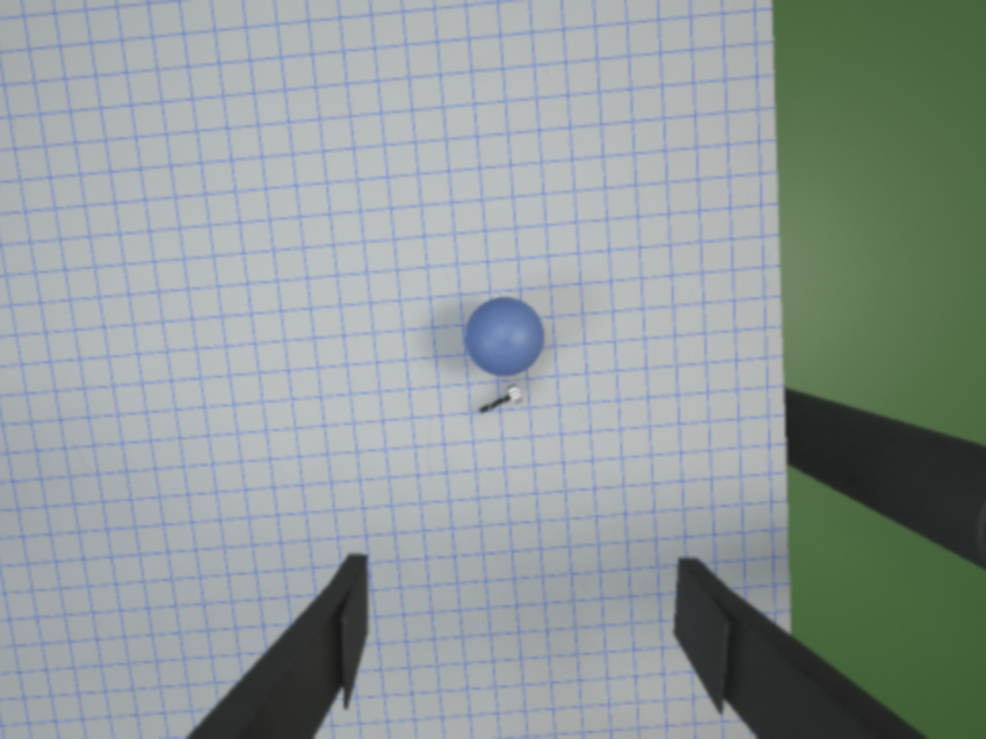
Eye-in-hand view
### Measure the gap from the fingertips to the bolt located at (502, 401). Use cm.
Around 28.2 centimeters, I'd say.

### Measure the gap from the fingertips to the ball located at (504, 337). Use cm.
Around 24.2 centimeters, I'd say.

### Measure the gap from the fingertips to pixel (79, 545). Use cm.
Around 43.5 centimeters, I'd say.

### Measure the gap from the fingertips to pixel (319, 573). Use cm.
Around 34.1 centimeters, I'd say.

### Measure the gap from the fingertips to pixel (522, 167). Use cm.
Around 33.6 centimeters, I'd say.

